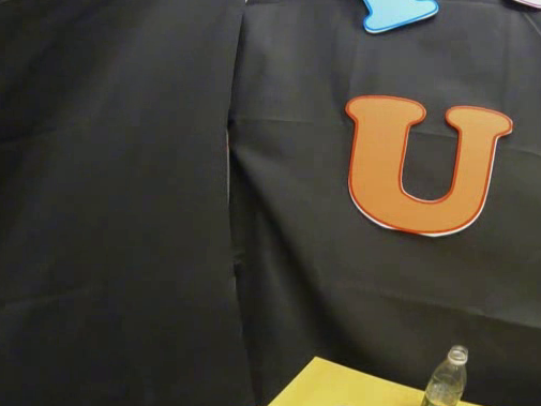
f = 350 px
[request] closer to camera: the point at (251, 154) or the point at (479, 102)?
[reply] the point at (479, 102)
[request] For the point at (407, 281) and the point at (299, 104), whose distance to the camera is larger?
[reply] the point at (299, 104)
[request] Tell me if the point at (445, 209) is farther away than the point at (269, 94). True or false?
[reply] false
